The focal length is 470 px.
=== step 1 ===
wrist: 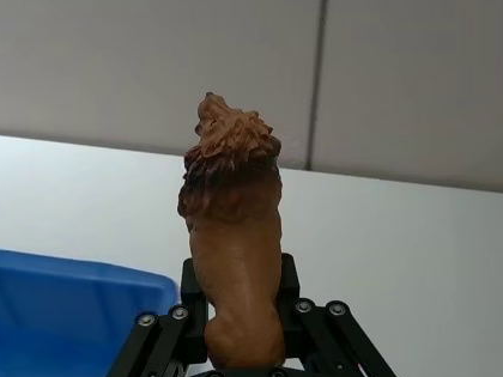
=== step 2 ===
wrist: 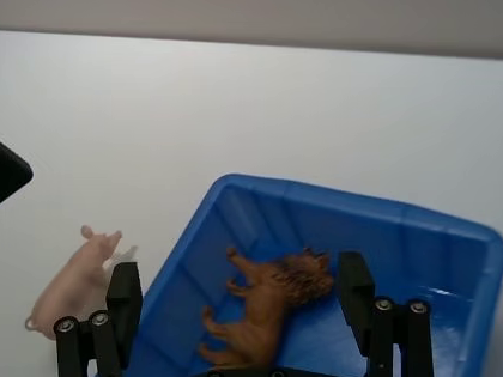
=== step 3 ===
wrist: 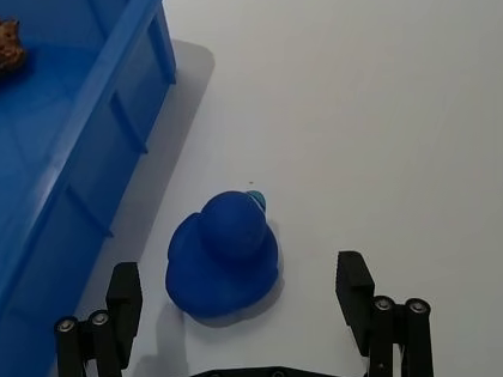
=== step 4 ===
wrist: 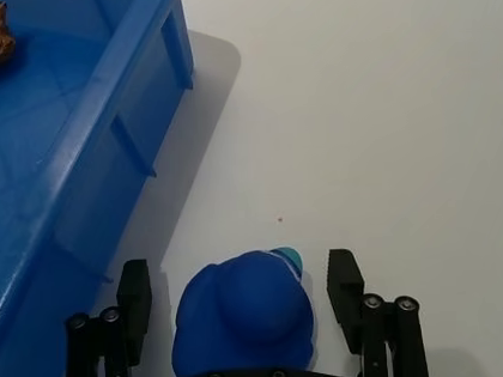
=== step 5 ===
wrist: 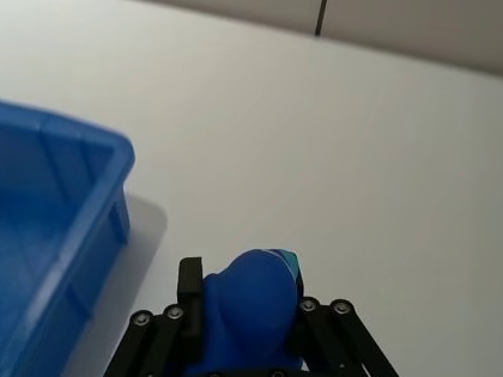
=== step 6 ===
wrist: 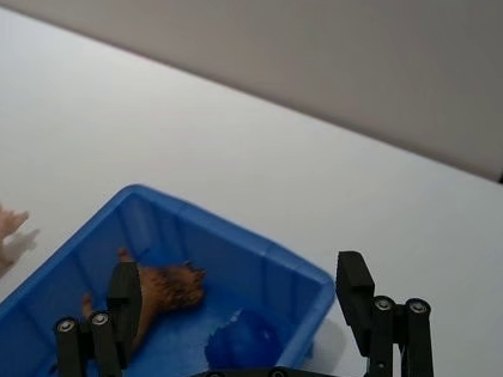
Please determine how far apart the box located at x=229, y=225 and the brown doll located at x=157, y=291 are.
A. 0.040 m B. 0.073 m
B

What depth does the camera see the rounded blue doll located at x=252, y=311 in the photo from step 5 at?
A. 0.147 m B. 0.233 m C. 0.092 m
A

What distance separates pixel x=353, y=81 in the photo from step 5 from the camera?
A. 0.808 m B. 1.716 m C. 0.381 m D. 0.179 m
C

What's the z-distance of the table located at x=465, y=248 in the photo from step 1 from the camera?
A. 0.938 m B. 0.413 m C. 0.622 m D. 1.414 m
B

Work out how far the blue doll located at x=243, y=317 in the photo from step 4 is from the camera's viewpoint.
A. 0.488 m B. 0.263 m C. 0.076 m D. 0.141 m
D

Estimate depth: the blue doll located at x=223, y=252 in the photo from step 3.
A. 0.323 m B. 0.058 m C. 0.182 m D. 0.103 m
C

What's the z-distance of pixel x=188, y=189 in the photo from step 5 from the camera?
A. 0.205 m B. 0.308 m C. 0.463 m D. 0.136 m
B

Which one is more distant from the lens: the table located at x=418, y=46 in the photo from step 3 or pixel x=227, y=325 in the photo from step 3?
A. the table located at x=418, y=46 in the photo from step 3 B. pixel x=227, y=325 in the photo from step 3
A

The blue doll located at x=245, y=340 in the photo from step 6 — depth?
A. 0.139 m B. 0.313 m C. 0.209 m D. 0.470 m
B

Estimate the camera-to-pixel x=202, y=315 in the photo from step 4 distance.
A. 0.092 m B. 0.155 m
B

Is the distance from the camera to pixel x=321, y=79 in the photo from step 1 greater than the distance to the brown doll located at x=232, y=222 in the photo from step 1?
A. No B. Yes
B

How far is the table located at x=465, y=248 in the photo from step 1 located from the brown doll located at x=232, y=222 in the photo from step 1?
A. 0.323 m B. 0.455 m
A

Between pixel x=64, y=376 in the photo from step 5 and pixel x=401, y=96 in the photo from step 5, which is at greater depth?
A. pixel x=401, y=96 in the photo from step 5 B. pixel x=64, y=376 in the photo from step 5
A

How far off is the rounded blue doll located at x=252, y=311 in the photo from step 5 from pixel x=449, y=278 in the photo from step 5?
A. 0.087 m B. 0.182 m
B

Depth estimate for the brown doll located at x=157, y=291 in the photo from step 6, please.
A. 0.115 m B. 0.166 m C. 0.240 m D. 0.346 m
D

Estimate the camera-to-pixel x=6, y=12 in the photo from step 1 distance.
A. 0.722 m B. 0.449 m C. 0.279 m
B

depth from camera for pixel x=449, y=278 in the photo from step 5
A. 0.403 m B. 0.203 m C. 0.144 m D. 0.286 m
D

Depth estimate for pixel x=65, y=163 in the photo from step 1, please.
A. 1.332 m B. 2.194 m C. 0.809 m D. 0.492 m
D

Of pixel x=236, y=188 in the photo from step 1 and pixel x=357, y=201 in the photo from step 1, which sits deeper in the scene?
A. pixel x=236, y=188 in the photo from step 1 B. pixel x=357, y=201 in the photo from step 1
B

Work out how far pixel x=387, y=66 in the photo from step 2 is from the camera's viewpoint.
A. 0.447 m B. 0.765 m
A

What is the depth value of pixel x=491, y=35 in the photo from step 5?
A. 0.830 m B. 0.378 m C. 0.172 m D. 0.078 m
B

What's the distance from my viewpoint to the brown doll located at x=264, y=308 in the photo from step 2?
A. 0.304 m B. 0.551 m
A

